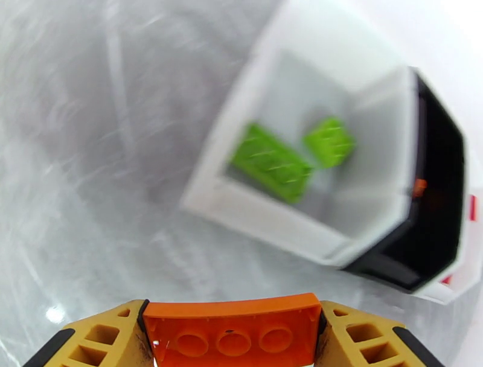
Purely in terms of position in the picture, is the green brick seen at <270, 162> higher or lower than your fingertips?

Higher.

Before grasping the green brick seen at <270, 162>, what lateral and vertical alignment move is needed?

Right 2.4 cm and up 2.1 cm.

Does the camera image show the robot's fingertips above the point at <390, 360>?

Yes.

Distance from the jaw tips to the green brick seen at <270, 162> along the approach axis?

10.9 cm.

